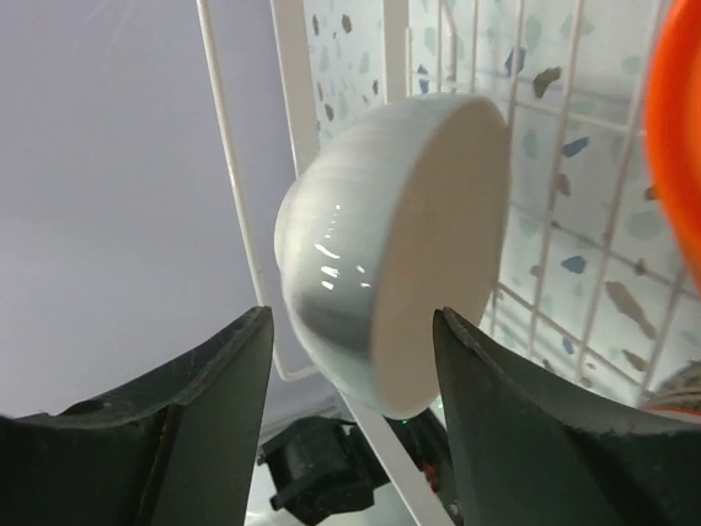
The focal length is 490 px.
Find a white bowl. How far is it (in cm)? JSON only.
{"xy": [390, 225], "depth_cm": 13.5}
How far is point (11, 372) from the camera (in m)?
0.583
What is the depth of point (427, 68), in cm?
30.9
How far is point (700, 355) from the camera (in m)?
0.189
